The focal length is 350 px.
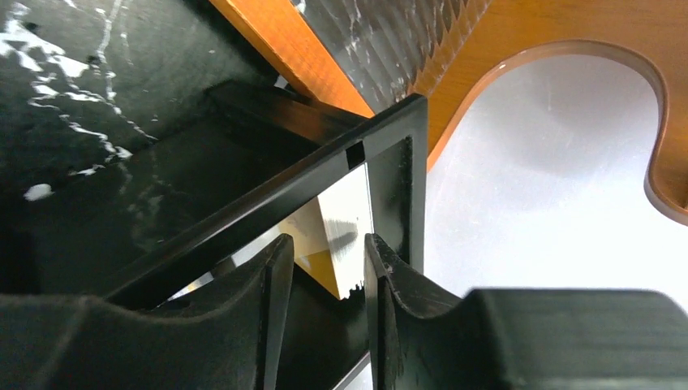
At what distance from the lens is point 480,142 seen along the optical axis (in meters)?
0.29

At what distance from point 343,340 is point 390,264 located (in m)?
0.09

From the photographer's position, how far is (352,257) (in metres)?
0.16

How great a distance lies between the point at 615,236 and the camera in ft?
0.75

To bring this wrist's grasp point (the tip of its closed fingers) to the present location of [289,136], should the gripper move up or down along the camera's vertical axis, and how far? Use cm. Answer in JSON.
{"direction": "up", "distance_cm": 3.8}

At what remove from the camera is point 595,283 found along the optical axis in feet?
0.78

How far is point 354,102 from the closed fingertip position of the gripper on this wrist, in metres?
0.07

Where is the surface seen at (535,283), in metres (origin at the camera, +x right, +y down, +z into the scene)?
(0.144, 0.064, 0.264)

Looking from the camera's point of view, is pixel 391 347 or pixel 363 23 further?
pixel 363 23

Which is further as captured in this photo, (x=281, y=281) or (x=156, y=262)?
(x=281, y=281)

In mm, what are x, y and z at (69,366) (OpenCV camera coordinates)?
(-26, 16, 33)

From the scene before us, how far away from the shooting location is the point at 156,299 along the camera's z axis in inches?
3.13

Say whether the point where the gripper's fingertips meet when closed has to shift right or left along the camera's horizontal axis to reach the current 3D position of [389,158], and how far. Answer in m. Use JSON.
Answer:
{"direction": "right", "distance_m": 0.024}

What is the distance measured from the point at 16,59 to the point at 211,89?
0.191ft

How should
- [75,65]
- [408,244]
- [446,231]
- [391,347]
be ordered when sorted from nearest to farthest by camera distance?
[391,347], [75,65], [408,244], [446,231]

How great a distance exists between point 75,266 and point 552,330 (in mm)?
114

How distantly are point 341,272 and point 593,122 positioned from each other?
0.658 feet

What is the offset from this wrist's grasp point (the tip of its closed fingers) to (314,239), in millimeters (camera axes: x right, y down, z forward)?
(-5, 0, 4)

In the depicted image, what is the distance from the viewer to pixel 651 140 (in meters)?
0.21

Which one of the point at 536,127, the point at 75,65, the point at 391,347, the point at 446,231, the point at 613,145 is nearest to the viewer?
the point at 391,347

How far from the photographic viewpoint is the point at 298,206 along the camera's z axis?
9.7cm

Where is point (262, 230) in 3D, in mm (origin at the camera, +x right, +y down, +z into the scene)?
(-21, 8, 92)

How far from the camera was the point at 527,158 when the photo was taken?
0.864 feet

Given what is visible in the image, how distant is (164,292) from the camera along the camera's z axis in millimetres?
80

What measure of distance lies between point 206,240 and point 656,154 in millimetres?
181

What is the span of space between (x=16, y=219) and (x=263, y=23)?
10.3 centimetres

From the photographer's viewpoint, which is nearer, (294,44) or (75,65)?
(75,65)
